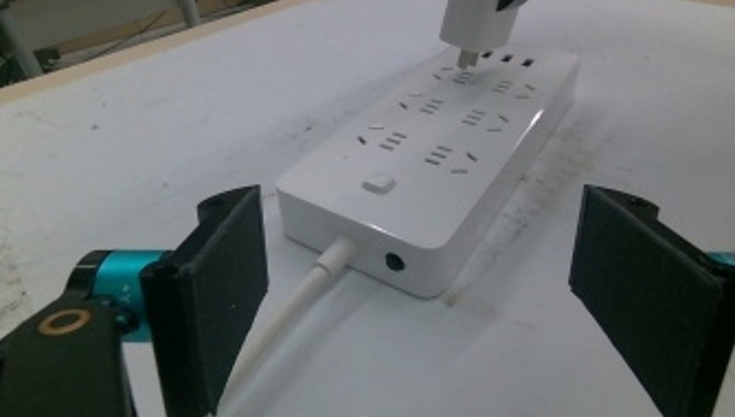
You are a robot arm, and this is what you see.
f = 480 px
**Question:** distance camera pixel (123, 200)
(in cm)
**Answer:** 26.4 cm.

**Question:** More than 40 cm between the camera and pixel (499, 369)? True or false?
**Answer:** False.

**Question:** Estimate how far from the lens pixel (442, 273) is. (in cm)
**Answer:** 19.2 cm.

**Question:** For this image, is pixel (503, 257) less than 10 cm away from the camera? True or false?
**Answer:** False.

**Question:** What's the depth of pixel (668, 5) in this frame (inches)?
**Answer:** 18.6 in.

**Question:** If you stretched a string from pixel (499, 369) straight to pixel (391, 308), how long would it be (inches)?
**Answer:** 1.9 in.

